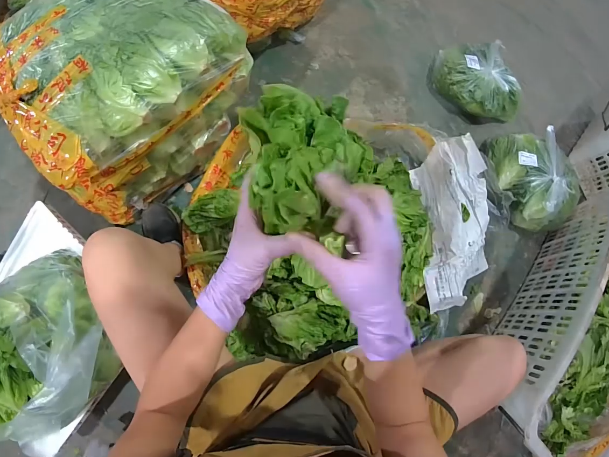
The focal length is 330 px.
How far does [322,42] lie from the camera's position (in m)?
0.906

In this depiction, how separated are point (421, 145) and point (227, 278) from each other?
0.647m

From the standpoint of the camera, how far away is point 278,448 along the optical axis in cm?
27.6

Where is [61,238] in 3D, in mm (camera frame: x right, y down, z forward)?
(-566, 19, 623)

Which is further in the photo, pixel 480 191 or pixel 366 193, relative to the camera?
pixel 480 191

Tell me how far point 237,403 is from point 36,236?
25.48 inches

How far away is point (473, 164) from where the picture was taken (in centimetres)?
71.0

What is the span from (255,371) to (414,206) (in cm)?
53.3

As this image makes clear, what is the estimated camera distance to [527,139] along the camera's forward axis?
76.7 cm

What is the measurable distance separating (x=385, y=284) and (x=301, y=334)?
447mm

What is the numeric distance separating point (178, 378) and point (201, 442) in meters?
0.140

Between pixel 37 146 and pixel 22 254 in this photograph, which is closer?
pixel 37 146

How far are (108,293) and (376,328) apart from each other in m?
0.299

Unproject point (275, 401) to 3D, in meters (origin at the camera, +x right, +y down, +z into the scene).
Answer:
(-0.037, 0.259, 0.446)

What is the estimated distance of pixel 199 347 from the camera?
1.091 feet

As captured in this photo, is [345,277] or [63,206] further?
[63,206]

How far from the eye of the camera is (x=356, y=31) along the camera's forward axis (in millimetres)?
923

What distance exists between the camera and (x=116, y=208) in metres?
0.668

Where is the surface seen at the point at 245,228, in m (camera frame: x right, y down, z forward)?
(-0.060, -0.001, 0.337)

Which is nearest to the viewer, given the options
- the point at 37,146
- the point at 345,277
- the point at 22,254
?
the point at 345,277

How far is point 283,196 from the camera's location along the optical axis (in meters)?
0.247

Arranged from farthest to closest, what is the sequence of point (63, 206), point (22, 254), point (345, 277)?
point (63, 206), point (22, 254), point (345, 277)

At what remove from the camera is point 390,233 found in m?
0.270
